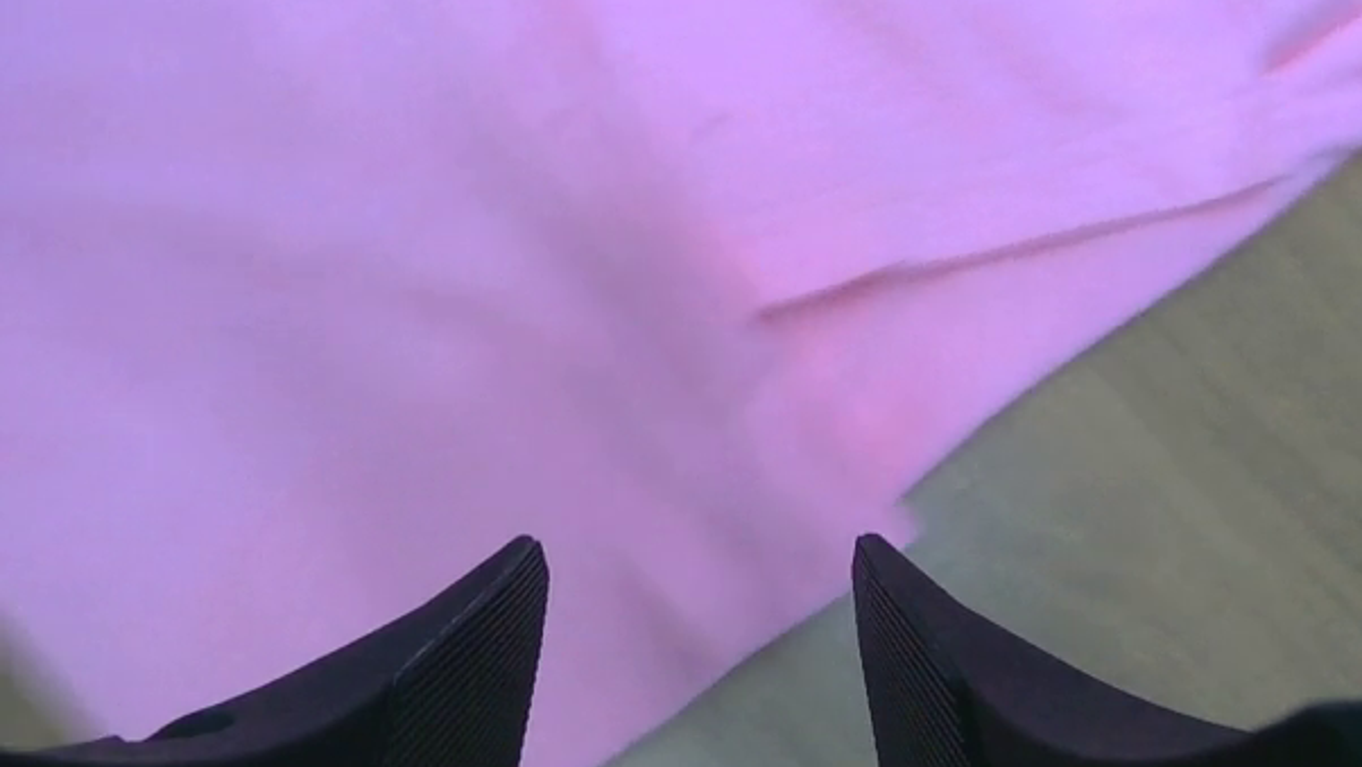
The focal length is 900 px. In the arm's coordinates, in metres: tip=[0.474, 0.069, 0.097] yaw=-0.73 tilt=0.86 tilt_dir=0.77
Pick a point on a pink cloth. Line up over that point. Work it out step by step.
Pink cloth: at (625, 225)
Going straight down, the gripper lands at: (685, 511)
Offset right in the picture ≈ -0.014 m
Offset up in the picture ≈ 0.072 m
Picture right, in the arm's axes = (cos(yaw), sin(yaw)) = (cos(-0.73), sin(-0.73)) = (0.745, -0.667)
Picture up, in the arm's axes = (-sin(yaw), cos(yaw)) = (0.667, 0.745)
Move = offset right × picture right + offset up × picture up = -0.014 × (0.745, -0.667) + 0.072 × (0.667, 0.745) = (0.038, 0.063) m
Target = tip + move = (0.474, 0.069) + (0.038, 0.063) = (0.512, 0.132) m
Length of the move = √(0.038² + 0.063²) = 0.074 m
Lined up before moving (within 0.02 m)? 0.074 ≥ 0.02, so no
